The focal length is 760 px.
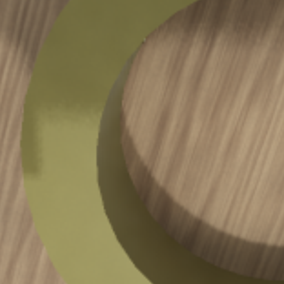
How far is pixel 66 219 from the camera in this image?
160 millimetres

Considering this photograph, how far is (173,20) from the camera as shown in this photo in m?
0.167

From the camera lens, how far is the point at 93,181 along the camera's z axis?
0.514ft

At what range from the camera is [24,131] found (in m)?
0.155
